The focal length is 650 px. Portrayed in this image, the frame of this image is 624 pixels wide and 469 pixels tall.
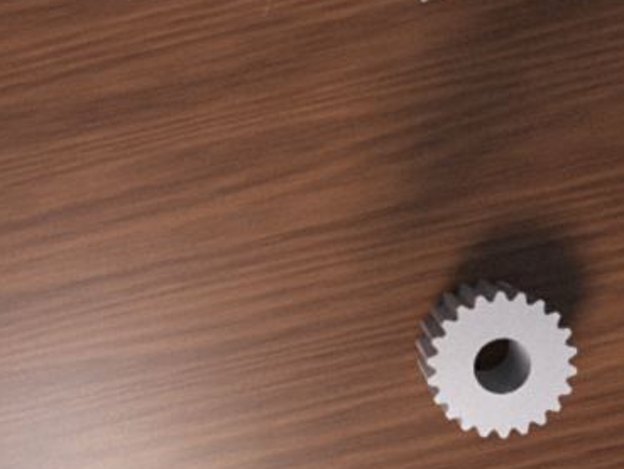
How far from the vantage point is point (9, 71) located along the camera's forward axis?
0.583 feet

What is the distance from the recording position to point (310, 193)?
7.00 inches

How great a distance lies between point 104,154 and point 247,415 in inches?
3.21

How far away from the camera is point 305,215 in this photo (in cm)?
17.8

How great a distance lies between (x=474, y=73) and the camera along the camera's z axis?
17.4cm

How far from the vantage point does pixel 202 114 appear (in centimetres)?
17.7

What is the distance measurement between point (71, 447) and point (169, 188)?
80 mm

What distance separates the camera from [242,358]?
0.597ft

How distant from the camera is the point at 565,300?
178mm

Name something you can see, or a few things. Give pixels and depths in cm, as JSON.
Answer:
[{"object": "gear", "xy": [514, 376], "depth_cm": 16.6}]

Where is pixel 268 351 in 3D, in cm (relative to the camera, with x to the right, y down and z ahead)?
(-1.2, 3.3, 18.2)

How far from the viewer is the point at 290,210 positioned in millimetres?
178

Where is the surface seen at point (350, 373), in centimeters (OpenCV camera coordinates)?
(1.1, 4.0, 18.2)
